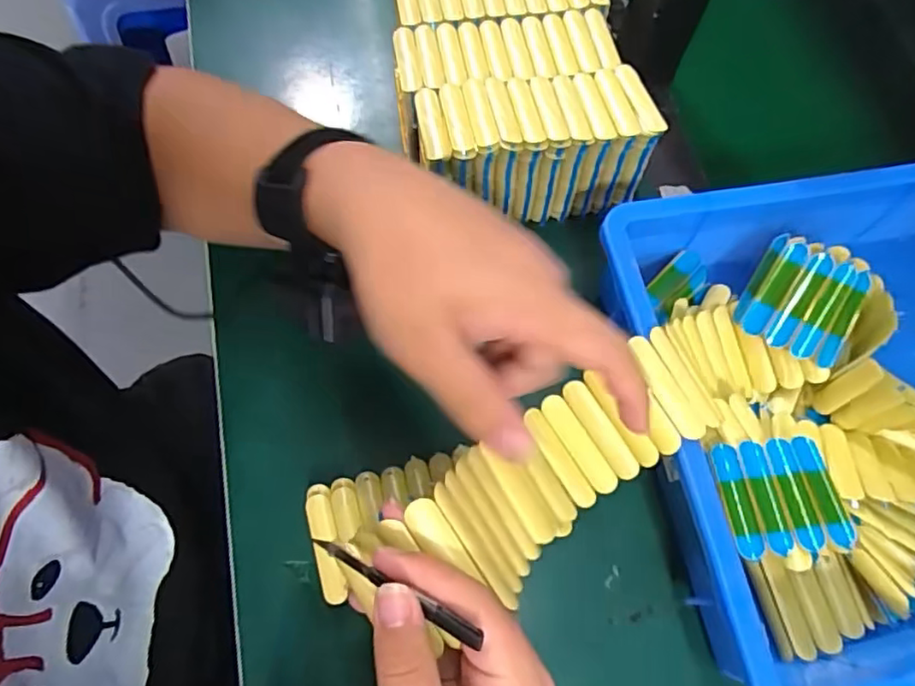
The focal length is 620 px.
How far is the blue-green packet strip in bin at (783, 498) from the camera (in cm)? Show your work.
Edge pixels: (711, 447), (853, 547)
Real size ≈ 9.6 cm
Size in pixels = √((853 − 711)² + (547 − 447)²) = 174 px
Depth = focal length × real size / size in pixels = 620 × 9.6 / 174 = 34.2 cm
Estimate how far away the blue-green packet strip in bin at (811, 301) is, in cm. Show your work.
Edge pixels: (751, 277), (856, 322)
Real size ≈ 7.2 cm
Size in pixels = √((856 − 751)² + (322 − 277)²) = 114 px
Depth = focal length × real size / size in pixels = 620 × 7.2 / 114 = 39.2 cm
